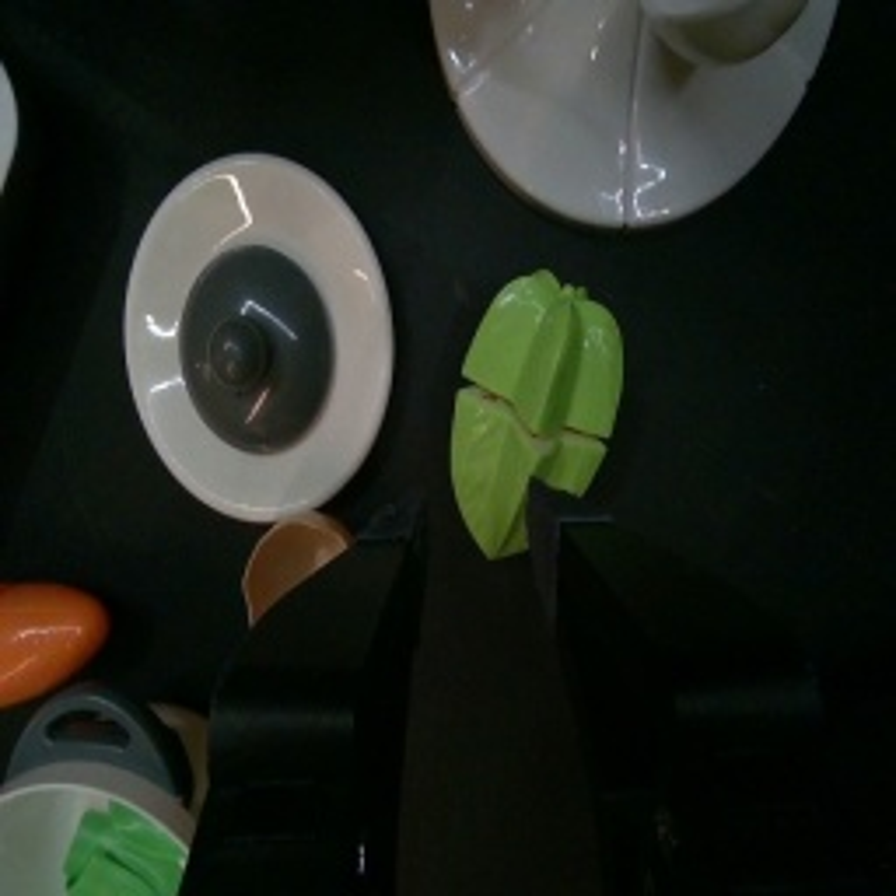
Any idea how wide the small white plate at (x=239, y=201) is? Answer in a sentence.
My estimate is 10.2 cm.

